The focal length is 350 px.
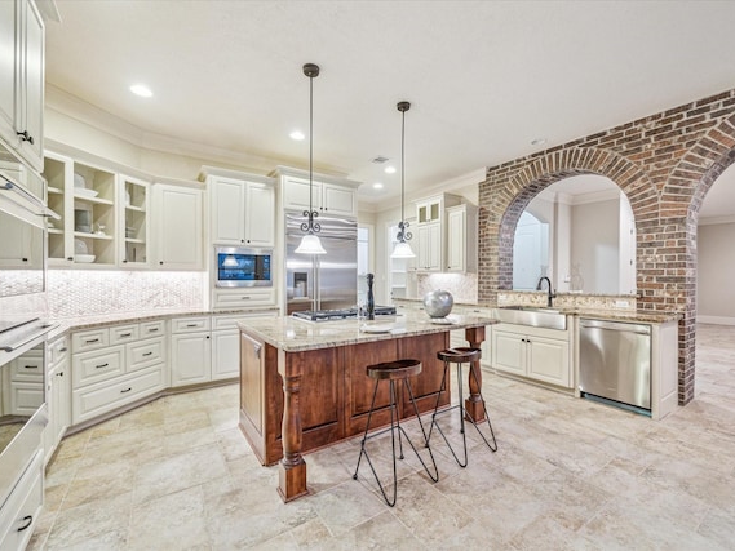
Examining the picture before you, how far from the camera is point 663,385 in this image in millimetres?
3075

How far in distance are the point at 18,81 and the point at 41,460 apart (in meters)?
1.78

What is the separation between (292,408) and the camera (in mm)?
2094

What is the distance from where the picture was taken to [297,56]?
2572 millimetres

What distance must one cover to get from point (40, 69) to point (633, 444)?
14.6 feet

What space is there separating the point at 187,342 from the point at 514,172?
458cm

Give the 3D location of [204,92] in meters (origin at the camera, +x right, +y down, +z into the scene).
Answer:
(-1.41, -1.59, 3.10)

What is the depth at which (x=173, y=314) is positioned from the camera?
3.78 m

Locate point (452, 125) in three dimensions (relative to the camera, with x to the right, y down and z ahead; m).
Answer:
(0.92, -1.60, 3.73)

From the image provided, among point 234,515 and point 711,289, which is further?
point 711,289

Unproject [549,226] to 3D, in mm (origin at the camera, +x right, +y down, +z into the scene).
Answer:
(3628, -978, 6880)

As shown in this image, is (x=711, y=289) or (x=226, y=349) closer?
(x=226, y=349)

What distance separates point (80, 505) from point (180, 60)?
2.96m

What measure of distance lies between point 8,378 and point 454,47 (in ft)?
9.84

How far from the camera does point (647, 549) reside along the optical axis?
1630mm

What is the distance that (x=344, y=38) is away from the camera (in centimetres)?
237

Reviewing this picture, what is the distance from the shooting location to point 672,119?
3227 mm

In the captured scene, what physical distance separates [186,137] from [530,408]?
4721mm

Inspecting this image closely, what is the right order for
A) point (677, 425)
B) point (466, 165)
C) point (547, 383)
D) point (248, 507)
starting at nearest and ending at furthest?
1. point (248, 507)
2. point (677, 425)
3. point (547, 383)
4. point (466, 165)

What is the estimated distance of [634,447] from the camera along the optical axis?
259 cm

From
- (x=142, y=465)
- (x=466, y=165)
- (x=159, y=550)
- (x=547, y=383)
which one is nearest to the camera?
(x=159, y=550)

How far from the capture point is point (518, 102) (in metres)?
3.21

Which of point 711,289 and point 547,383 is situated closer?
point 547,383
